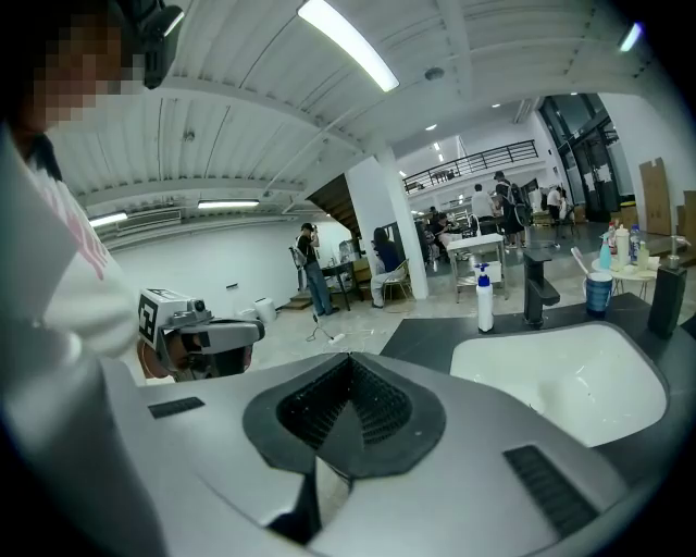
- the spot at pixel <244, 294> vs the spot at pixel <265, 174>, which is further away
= spot at pixel <244, 294>
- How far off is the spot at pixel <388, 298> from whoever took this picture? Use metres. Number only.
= 2.89
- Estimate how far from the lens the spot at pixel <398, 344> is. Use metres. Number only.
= 0.43
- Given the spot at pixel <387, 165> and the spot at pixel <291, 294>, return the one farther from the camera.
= spot at pixel <291, 294>
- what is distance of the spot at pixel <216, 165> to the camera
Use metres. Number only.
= 1.82
